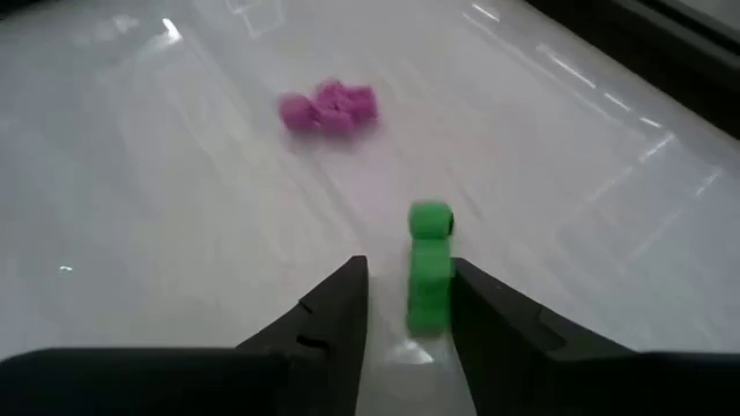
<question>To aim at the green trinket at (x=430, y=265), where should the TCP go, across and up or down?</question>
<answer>Right 0.7 cm / up 0.2 cm.</answer>
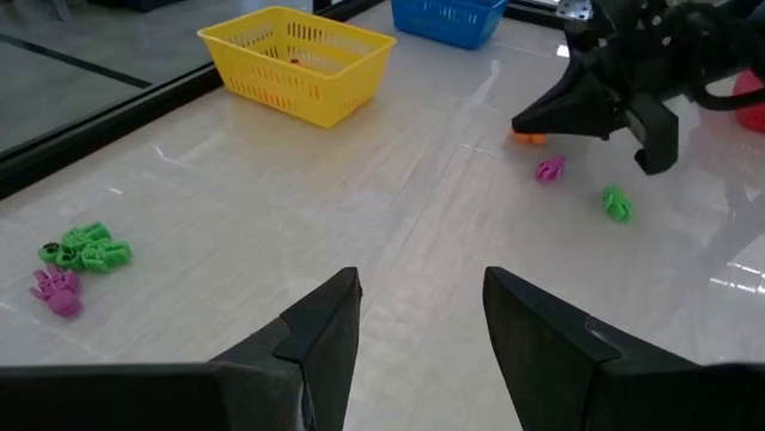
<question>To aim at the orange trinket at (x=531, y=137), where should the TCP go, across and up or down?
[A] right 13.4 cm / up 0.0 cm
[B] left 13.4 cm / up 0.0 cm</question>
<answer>A</answer>
